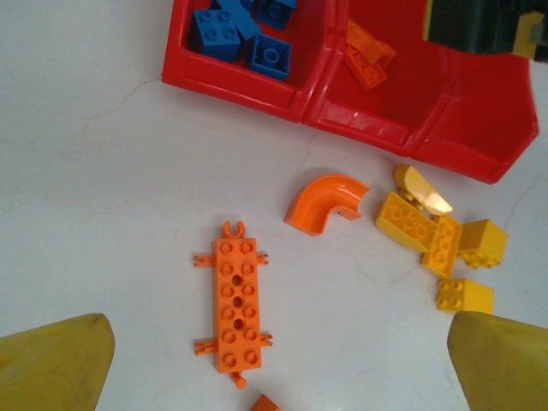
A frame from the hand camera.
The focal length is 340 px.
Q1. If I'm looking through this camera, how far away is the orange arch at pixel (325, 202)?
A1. 30.4 cm

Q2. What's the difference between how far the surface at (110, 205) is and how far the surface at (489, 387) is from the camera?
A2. 17.2 cm

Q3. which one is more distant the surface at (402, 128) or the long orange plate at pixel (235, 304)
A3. the surface at (402, 128)

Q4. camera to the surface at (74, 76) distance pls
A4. 26.2 cm

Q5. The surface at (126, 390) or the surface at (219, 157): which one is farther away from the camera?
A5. the surface at (219, 157)

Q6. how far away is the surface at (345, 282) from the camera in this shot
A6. 30.7 cm

